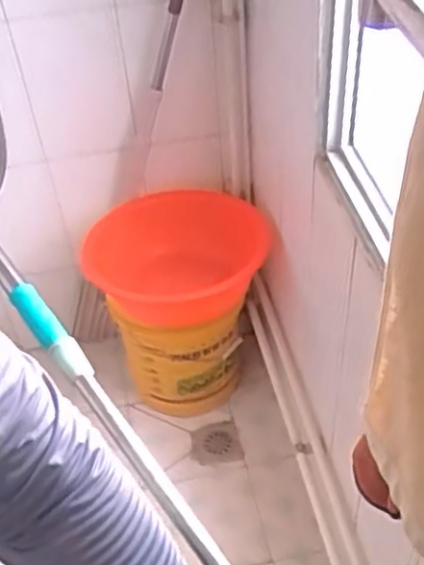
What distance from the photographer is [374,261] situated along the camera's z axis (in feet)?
3.121

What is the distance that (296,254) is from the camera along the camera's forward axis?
154.5cm

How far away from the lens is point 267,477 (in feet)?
5.179

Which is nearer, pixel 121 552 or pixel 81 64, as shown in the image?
pixel 121 552

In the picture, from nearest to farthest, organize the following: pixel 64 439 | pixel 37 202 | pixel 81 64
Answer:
pixel 64 439, pixel 81 64, pixel 37 202

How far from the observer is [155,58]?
136.8 centimetres

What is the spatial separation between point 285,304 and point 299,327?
0.207 feet

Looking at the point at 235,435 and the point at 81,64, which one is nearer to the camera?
the point at 81,64

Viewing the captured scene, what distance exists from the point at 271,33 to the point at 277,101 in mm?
133

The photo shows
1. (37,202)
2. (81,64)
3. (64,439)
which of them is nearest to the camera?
(64,439)

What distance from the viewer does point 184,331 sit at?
1.449 meters

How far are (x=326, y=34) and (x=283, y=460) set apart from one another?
3.151ft

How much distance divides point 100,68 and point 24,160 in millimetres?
259

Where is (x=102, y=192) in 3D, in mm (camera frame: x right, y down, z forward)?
(-232, -186, 1561)

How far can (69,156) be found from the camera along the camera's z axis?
152.7 cm

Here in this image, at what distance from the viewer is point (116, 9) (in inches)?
52.57

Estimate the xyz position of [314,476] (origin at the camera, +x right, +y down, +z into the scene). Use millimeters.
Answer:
(203, 382, 1359)

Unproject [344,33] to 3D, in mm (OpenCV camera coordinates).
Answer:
(170, -312, 940)

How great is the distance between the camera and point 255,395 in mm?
1689

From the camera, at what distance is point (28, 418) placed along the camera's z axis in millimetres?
350

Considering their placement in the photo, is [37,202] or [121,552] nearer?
[121,552]

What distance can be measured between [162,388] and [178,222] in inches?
15.46

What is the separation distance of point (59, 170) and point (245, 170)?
0.391 metres
